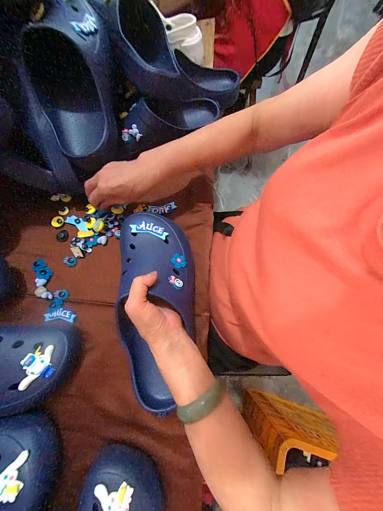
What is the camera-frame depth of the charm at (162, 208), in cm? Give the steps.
Edge pixels: (148, 211), (177, 206)
Physical size across the line of sight: about 6.1 cm
Apparent size = sqrt((177 - 148)^2 + (211 - 206)^2) = 29 px
Focal length: about 190 px
Distance from the camera = focal length * physical size / apparent size = 190 * 6.1 / 29 = 40.0 cm
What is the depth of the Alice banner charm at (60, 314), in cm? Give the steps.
Edge pixels: (44, 314), (76, 316)
Physical size across the line of sight: about 5.8 cm
Apparent size = sqrt((76 - 44)^2 + (316 - 314)^2) = 32 px
Distance from the camera = focal length * physical size / apparent size = 190 * 5.8 / 32 = 34.4 cm
